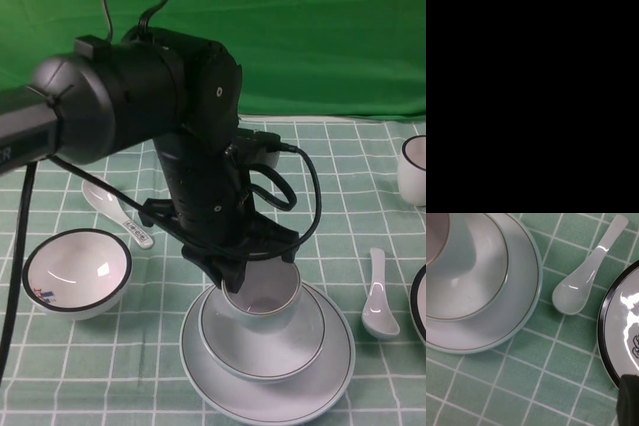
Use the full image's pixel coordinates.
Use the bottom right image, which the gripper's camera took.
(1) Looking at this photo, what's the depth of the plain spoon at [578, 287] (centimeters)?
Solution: 31.1 centimeters.
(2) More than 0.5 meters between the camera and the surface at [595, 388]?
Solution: Nope.
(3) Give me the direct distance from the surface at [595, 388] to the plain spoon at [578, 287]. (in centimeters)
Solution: 12.0 centimeters.
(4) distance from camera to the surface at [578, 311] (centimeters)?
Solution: 30.3 centimeters.
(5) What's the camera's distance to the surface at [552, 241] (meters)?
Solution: 0.334 meters.
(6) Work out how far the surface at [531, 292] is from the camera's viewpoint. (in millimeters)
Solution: 316 millimeters.
